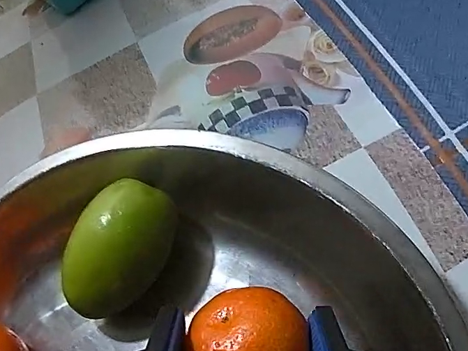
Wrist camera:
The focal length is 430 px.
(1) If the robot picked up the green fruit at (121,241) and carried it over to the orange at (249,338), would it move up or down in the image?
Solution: down
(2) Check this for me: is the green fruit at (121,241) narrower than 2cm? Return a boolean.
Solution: false
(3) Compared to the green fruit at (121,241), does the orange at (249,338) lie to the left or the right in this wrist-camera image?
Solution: right
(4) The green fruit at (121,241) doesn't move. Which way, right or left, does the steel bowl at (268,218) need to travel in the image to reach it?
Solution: left
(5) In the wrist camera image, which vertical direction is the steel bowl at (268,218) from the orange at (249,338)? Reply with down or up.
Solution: up
